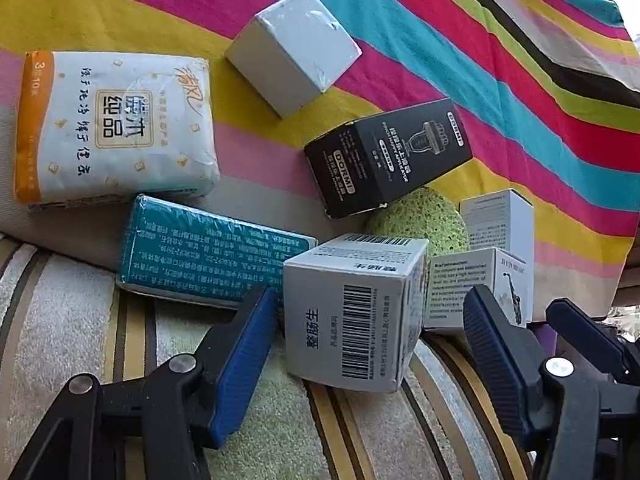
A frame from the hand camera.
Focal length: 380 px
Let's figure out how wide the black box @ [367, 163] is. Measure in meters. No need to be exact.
Roughly 0.04 m.
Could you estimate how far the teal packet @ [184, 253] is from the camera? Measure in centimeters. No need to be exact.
Roughly 11 cm.
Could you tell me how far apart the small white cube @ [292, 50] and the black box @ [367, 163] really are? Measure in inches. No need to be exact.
Roughly 2 in.
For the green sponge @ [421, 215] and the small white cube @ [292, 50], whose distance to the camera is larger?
The green sponge.
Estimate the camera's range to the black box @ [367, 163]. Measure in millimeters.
Roughly 155 mm.
